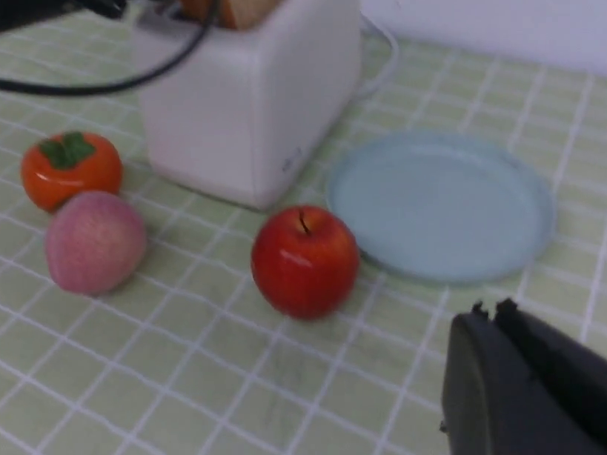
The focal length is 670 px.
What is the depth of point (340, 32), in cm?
60.7
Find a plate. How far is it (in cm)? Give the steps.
Location: (446, 207)
Edges: (327, 183), (554, 229)
Span in the image = √((554 − 327)² + (229 − 183)²) = 232 px
Real span ≈ 18.5 cm
Depth = focal length × real span / span in the image = 670 × 18.5 / 232 = 53.4 cm
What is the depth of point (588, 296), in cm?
49.9
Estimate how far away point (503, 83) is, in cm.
71.8
